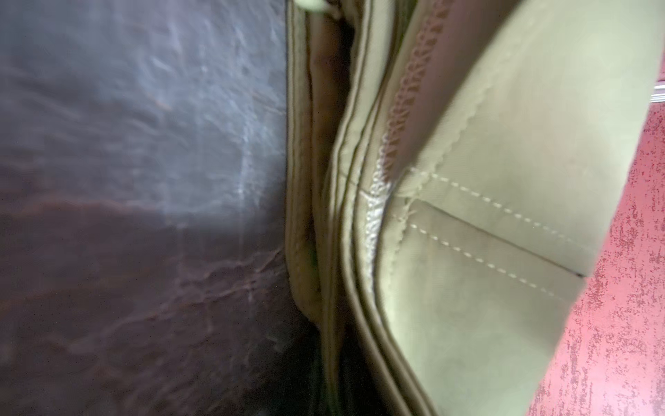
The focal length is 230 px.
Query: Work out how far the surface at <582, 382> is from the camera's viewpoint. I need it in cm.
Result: about 55.7 cm
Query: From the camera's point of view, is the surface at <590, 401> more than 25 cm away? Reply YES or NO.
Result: YES
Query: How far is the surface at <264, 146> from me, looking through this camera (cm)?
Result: about 6.6 cm
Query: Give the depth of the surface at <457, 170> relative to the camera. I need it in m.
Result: about 0.063 m
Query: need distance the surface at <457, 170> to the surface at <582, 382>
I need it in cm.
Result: about 85.5 cm
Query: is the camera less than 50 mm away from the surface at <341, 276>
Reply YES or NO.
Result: NO
